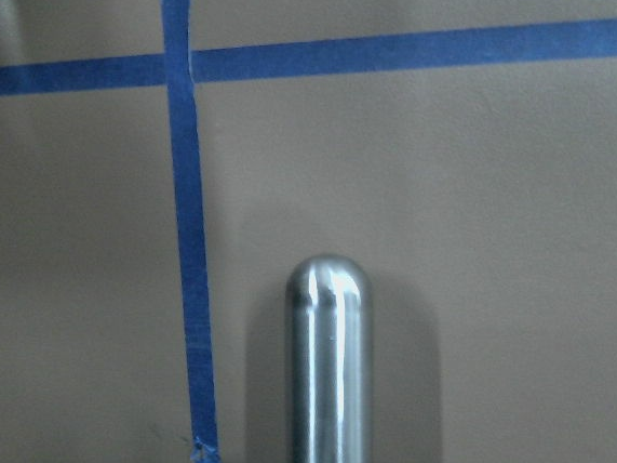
Given 9 cm, is pixel (x=427, y=295) nearer the camera than that?
a) Yes
b) No
b
What's the depth to pixel (x=528, y=314)?
a) 127 cm
b) 31 cm
c) 62 cm
d) 15 cm
d
What's the spatial distance between pixel (x=427, y=295) and pixel (x=467, y=414)?
a) 7 cm
b) 4 cm
b
From the camera's viewpoint, is pixel (x=0, y=359) closer in than pixel (x=173, y=169)?
a) Yes
b) No
b
At what distance from the camera does pixel (x=224, y=258) appear?
a) 17 cm
b) 32 cm
a
Report the point-to-point distance between pixel (x=528, y=314) and pixel (x=224, y=258).
a) 10 cm
b) 15 cm
a
So how far is pixel (x=197, y=368) from pixel (x=173, y=169)?
a) 13 cm
b) 7 cm
c) 23 cm
b
